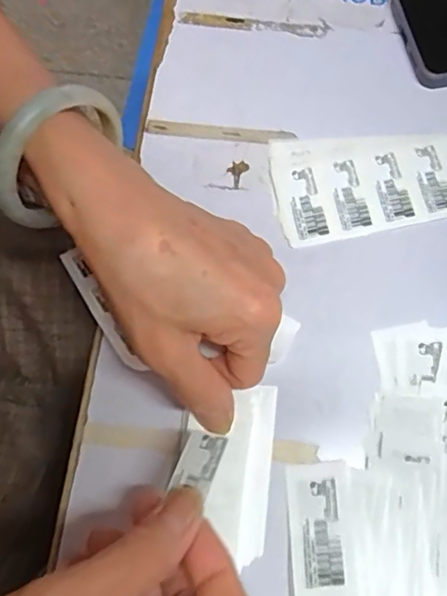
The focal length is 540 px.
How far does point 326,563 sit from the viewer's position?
0.245 meters

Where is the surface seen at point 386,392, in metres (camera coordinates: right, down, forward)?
(0.084, 0.048, 0.268)

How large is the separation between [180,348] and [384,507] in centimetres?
11.9

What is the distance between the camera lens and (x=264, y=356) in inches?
9.50

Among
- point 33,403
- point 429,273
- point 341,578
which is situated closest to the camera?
point 341,578

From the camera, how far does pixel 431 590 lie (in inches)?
8.99

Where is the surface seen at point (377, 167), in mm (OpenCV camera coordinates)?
(91, -77, 302)

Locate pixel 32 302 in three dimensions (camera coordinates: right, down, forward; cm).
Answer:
(-11.3, 0.1, 35.0)

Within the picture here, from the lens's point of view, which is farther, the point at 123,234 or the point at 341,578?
the point at 341,578

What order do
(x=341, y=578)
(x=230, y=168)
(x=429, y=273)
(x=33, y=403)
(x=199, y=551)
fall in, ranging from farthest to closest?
(x=33, y=403) > (x=230, y=168) > (x=429, y=273) > (x=341, y=578) > (x=199, y=551)

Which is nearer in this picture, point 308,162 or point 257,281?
point 257,281

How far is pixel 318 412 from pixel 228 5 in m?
0.268

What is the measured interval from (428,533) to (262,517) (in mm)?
75

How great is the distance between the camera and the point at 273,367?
0.280 meters

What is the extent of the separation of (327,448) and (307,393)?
2.9 cm

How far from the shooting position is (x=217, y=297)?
0.724 feet

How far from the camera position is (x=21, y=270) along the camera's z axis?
35.8 cm

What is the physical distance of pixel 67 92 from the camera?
0.781ft

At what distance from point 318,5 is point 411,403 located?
26.5 centimetres

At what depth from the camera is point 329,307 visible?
0.287 meters

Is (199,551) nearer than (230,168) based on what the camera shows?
Yes

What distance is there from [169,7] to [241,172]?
135mm

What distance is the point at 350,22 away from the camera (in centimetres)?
33.5
